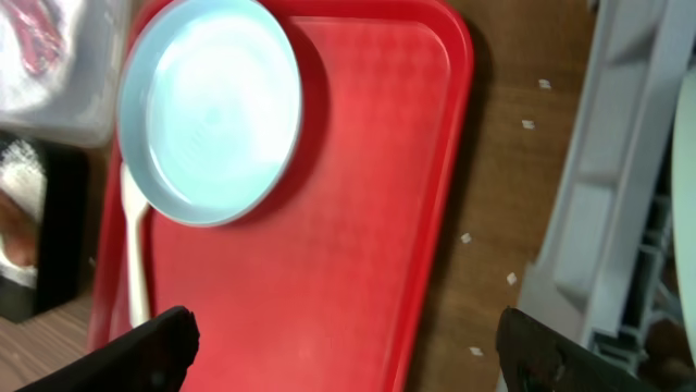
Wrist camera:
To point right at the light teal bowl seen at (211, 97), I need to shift eleven centimetres left and two centimetres up.
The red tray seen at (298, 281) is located eighteen centimetres from the end effector's fingertips.
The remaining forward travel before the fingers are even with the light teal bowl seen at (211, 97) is twenty-three centimetres.
